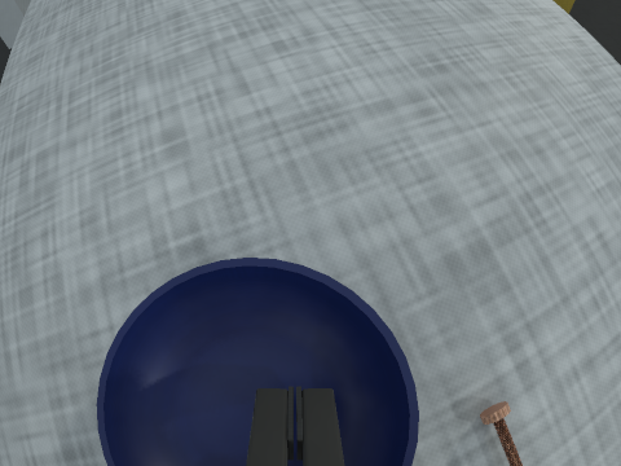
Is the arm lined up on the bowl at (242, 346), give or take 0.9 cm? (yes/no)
no
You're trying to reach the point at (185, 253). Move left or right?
That's left.
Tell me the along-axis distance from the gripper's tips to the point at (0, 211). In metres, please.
0.075 m more.
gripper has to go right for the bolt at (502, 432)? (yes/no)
yes
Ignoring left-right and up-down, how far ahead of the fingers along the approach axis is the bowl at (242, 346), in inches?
Looks like 0.9 in.
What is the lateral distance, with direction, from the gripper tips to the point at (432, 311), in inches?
Looks like 2.2 in right.
